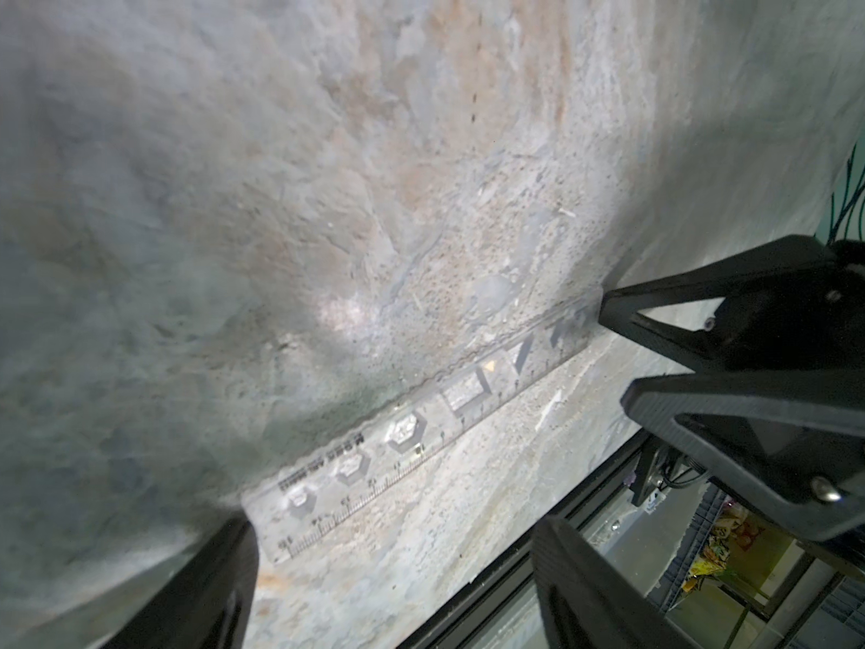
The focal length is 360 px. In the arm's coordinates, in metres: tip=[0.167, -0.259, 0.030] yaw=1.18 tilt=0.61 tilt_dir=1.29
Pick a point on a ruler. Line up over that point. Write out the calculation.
Ruler: at (294, 508)
Spot straight below the gripper: (349, 476)
Offset right in the image ~ -0.018 m
Offset up in the image ~ -0.002 m
Image right, in the arm's axes = (cos(yaw), sin(yaw)) = (cos(1.18), sin(1.18)) = (0.381, 0.925)
Image up, in the arm's axes = (-sin(yaw), cos(yaw)) = (-0.925, 0.381)
Move = offset right * image right + offset up * image up = -0.018 * (0.381, 0.925) + (-0.002) * (-0.925, 0.381) = (-0.005, -0.017) m
Goal = tip + move = (0.167, -0.259) + (-0.005, -0.017) = (0.162, -0.276) m
Distance to move = sqrt((-0.005)**2 + (-0.017)**2) = 0.018 m
Already lined up (within 0.02 m)? 0.018 < 0.02, so yes
